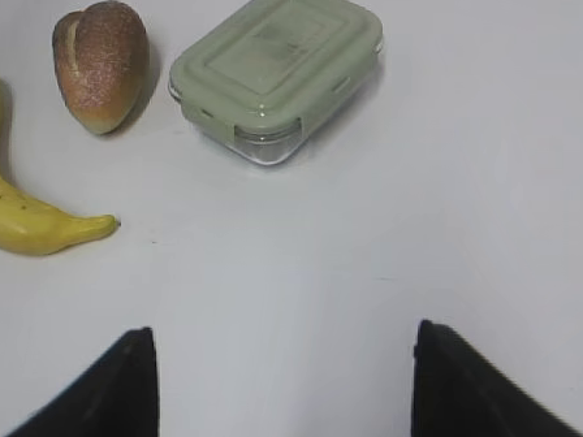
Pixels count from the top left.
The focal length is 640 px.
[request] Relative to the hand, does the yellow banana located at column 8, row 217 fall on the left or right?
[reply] left
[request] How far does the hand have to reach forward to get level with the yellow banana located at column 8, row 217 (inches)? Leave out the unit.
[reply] 10.5
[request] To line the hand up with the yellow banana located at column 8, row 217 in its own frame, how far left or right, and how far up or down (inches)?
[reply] left: 6.5 / down: 3.1
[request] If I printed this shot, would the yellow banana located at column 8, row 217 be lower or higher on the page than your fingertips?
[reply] higher
